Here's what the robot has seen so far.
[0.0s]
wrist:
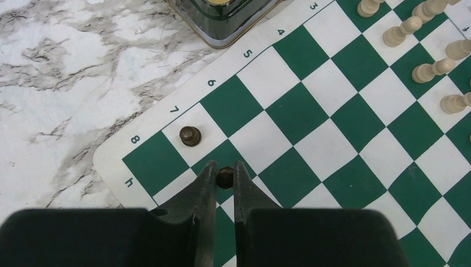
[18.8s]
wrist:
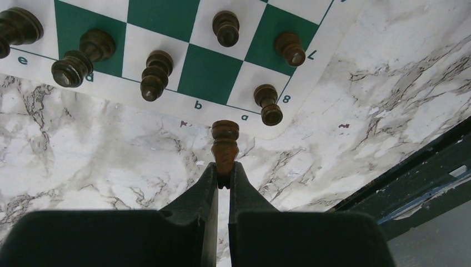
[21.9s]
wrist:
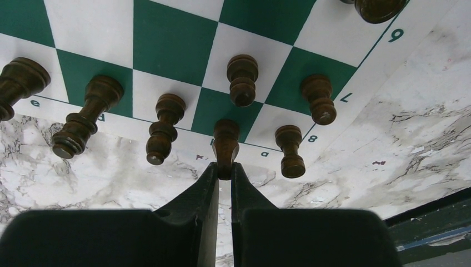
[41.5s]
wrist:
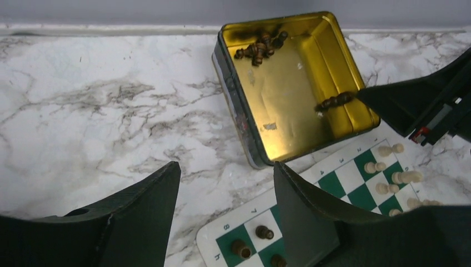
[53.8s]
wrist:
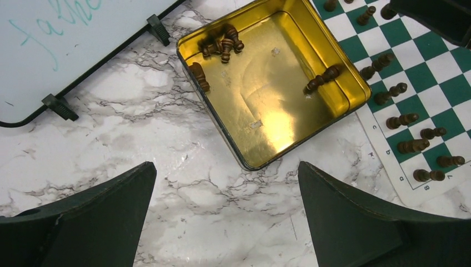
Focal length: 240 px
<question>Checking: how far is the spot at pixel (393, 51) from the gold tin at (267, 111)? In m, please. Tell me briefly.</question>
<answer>Roughly 0.21 m.</answer>
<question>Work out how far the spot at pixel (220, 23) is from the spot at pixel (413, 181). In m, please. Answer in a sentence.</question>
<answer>I get 0.32 m.</answer>
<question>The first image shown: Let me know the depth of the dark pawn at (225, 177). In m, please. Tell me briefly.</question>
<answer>Maybe 0.14 m.</answer>
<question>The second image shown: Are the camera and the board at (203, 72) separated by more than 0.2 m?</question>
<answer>No.</answer>
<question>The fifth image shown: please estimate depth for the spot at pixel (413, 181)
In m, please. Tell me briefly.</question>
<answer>About 0.31 m.</answer>
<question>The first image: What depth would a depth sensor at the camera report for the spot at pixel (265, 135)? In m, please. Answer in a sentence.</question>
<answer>That's 0.19 m.</answer>
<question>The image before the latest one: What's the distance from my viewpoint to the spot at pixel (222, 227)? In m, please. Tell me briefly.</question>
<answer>About 0.28 m from the camera.</answer>
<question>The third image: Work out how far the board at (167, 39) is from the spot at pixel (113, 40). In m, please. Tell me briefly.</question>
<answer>Approximately 0.03 m.</answer>
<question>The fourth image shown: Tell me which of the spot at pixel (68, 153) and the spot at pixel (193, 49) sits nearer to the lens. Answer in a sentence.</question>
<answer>The spot at pixel (68, 153) is nearer.</answer>
